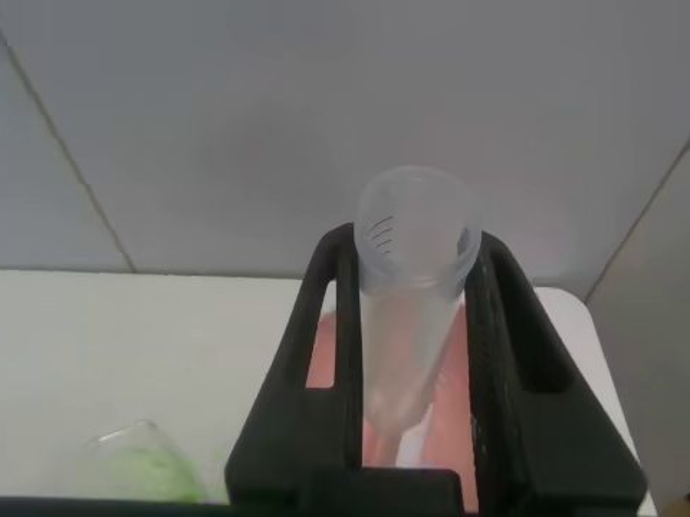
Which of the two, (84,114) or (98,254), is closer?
(84,114)

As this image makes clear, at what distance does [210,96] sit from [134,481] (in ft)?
0.794

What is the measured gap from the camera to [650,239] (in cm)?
35.2

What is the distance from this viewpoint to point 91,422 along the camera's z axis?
0.323 m

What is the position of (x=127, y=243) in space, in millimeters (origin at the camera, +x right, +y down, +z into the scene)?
(-173, -12, 383)

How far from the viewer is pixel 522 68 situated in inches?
10.12

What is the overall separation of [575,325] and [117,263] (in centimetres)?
38.3

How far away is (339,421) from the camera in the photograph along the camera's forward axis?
7.5 cm

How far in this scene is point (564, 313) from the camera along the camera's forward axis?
37.5 cm

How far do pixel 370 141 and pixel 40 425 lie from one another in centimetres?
29.0

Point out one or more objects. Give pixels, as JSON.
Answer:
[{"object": "beaker", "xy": [145, 453]}, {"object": "bowl", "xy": [332, 358]}, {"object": "empty tube", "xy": [410, 300]}]

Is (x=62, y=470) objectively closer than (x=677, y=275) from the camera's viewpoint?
Yes

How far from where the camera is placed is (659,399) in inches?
21.62

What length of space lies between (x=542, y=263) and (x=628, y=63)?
0.170 meters

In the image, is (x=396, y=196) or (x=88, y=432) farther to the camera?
(x=88, y=432)

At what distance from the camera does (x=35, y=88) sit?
0.282 meters

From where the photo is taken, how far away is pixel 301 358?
0.087 metres

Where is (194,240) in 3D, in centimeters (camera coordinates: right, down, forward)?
(-11.8, -1.4, 37.7)
